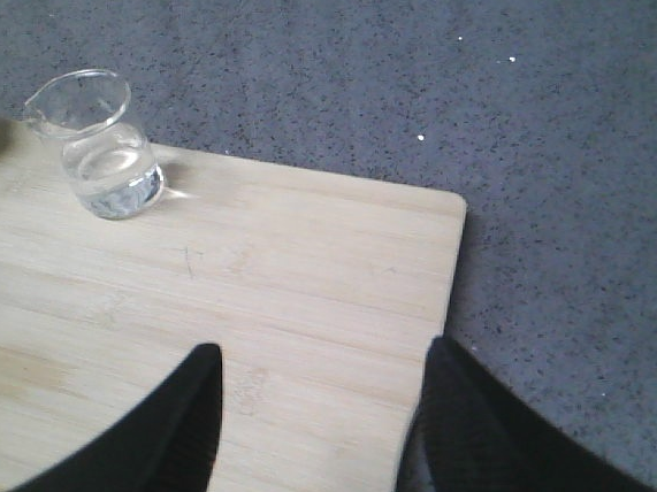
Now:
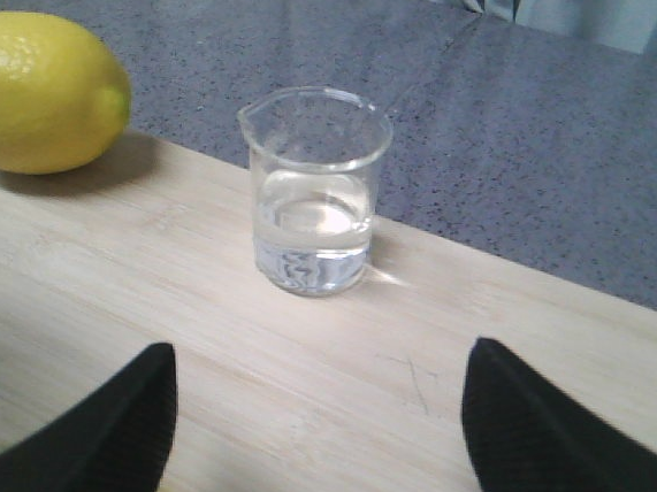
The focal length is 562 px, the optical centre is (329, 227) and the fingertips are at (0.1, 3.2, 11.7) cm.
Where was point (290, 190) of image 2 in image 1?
[88, 149]
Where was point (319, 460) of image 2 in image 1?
[118, 318]
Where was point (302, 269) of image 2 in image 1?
[107, 202]
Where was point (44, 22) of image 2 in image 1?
out of view
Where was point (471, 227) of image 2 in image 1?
[264, 138]
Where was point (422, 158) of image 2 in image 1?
[234, 87]
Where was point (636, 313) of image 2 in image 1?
[349, 182]
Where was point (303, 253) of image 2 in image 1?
[103, 192]
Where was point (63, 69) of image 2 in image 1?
out of view
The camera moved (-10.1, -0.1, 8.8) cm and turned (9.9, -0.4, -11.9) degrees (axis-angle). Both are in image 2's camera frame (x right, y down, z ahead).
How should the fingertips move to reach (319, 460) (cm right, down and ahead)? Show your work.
Same point in image 1: (118, 318)
Lens distortion: small
With the camera's turn undone = (118, 318) rotated by (-9.9, 0.4, 11.9) degrees = (90, 373)
Shift in x = 90 - 319 = -229 px
Pixels from centre = 90 - 329 = -239 px
Depth = (focal length * move right - pixels from centre * move ahead) / shift = (562 * (-10.1) - (-239) * 8.8) / (-229) = (-5676.2 - (-2103.2)) / (-229) = -3573 / (-229) = 15.6 cm
Right of the camera = (x - centre x) * depth / focal length = (319 - 329) * 15.6 / 562 = -0.3 cm
Down from the camera = (y - centre y) * depth / focal length = (460 - 227) * 15.6 / 562 = 6.5 cm
Offset = (right, down, depth) - fingertips = (-0.3, 6.5, 15.6) - (0.1, 3.2, 11.7) = (-0.4, 3.3, 3.9) cm
Would closing now pinch that exact spot? no
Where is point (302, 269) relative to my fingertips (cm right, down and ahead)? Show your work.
Same point in image 1: (107, 202)
Lens distortion: small
With the camera's turn undone = (107, 202) rotated by (-9.9, 0.4, 11.9) degrees = (111, 254)
Shift in x = 111 - 302 = -191 px
Pixels from centre = 111 - 329 = -218 px
Depth = (focal length * move right - pixels from centre * move ahead) / shift = (562 * (-10.1) - (-218) * 8.8) / (-191) = (-5676.2 - (-1918.4)) / (-191) = -3757.8 / (-191) = 19.7 cm
Right of the camera = (x - centre x) * depth / focal length = (302 - 329) * 19.7 / 562 = -0.9 cm
Down from the camera = (y - centre y) * depth / focal length = (269 - 227) * 19.7 / 562 = 1.5 cm
Offset = (right, down, depth) - fingertips = (-0.9, 1.5, 19.7) - (0.1, 3.2, 11.7) = (-1.0, -1.7, 8.0) cm
Would closing now pinch that exact spot? no
